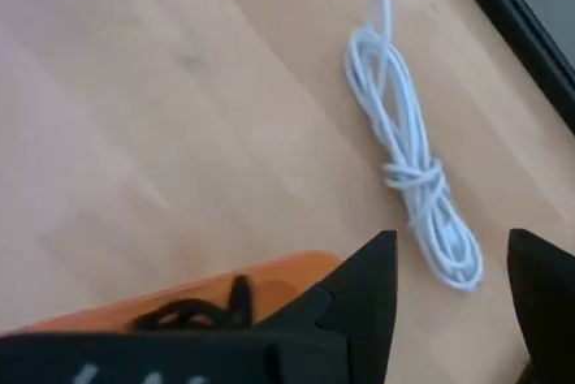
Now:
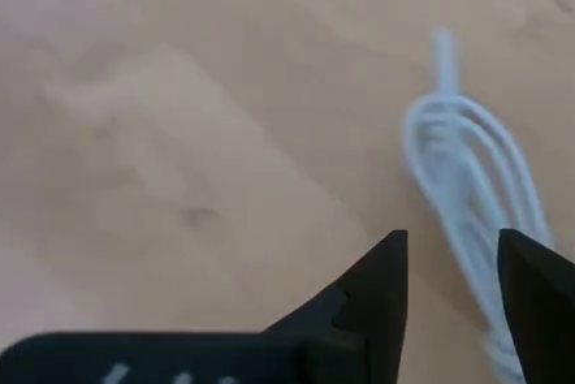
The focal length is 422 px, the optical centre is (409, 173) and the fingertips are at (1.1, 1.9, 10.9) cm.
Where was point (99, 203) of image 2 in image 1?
[106, 34]
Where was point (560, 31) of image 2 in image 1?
[432, 21]
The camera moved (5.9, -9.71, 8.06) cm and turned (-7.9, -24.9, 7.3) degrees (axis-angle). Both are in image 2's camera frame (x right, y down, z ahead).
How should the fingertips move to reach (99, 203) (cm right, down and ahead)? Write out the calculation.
Match in image 1: (106, 34)
Lens distortion: small
Without the rotation = (106, 34) rotated by (7.9, 24.9, -7.3) degrees = (306, 23)
Disparity in x = 306 − 99 = 207 px
Pixels from centre = 306 − 409 = -103 px
Depth = (focal length × move right − pixels from centre × move ahead) ÷ disparity = (422 × 5.9 − (-103) × 8.06) ÷ 207 = (2489.8 − (-830.18)) ÷ 207 = 3319.98 ÷ 207 = 16.0 cm
Right of the camera ≈ -11.9 cm
Down from the camera ≈ 1.2 cm
From the fingertips = (right, down, depth) − fingertips = (-11.9, 1.2, 16.0) − (1.1, 1.9, 10.9) = (-13.0, -0.7, 5.1) cm
If I closed now, would that point be between the fingertips? no
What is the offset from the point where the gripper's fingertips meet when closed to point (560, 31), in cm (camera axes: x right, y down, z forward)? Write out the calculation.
Match in image 1: (432, 21)
Lens distortion: small
Without the rotation = (432, 21) rotated by (7.9, 24.9, -7.3) degrees = (613, -89)
Disparity in y = -89 − 31 = -120 px
Pixels from centre = -89 − 173 = -262 px
Depth = (focal length × move down − pixels from centre × move ahead) ÷ disparity = (422 × (-9.71) − (-262) × 8.06) ÷ (-120) = (-4097.62 − (-2111.72)) ÷ (-120) = -1985.9 ÷ (-120) = 16.5 cm
Right of the camera = (x − centre x) × depth ÷ focal length = (560 − 409) × 16.5 ÷ 422 = 5.9 cm
Down from the camera = (y − centre y) × depth ÷ focal length = (31 − 173) × 16.5 ÷ 422 = -5.6 cm
From the fingertips = (right, down, depth) − fingertips = (5.9, -5.6, 16.5) − (1.1, 1.9, 10.9) = (4.8, -7.5, 5.6) cm
If I closed now, would that point be between the fingertips? no
